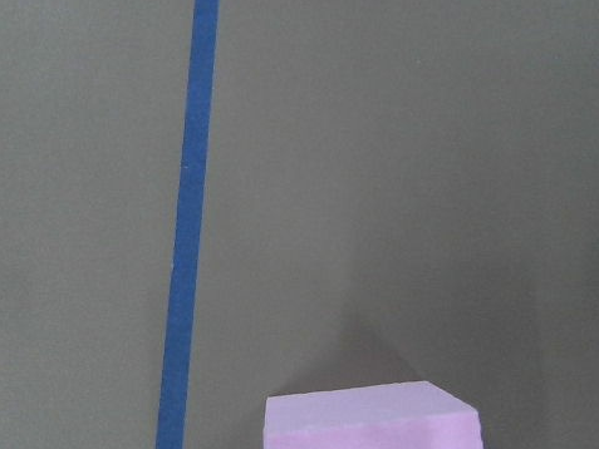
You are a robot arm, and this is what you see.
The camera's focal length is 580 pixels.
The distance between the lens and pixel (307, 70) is 24.1cm.
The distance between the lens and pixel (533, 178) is 24.1cm.
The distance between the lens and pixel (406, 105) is 24.1cm.
